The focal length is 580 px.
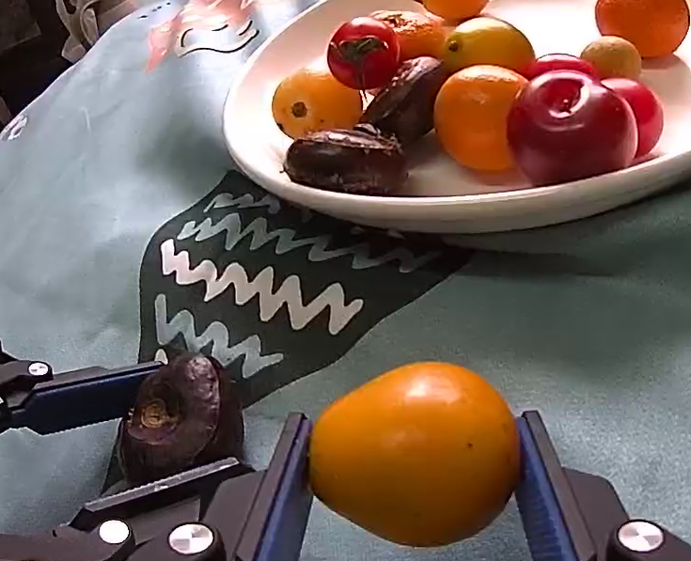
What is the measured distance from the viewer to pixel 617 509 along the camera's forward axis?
0.080 m

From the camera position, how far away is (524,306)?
168 millimetres

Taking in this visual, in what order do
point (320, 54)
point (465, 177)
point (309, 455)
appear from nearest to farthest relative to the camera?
1. point (309, 455)
2. point (465, 177)
3. point (320, 54)

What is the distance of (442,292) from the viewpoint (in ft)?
0.590

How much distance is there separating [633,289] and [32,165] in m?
0.388

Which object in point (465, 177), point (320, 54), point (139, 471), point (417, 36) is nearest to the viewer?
point (139, 471)

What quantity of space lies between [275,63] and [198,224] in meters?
0.100

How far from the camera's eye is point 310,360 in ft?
0.607

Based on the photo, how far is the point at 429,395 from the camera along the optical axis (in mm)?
105

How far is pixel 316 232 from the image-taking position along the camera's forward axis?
0.228 metres

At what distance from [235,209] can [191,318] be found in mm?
58

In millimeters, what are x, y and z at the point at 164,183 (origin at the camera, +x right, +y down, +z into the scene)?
(-98, -51, 298)

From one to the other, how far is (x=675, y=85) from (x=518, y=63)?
73 mm

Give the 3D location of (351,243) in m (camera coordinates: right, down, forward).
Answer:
(0.002, -0.014, 0.217)

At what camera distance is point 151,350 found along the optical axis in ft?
0.711

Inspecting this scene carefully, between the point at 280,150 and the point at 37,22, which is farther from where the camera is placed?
the point at 37,22

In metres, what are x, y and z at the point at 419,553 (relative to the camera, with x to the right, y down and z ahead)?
(0.017, 0.068, 0.132)

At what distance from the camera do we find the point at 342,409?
0.361 feet

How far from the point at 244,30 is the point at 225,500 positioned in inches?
14.11

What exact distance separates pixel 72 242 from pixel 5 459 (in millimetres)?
120

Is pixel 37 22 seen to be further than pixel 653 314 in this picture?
Yes

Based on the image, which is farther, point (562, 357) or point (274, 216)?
point (274, 216)

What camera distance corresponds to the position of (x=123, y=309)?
0.771 feet
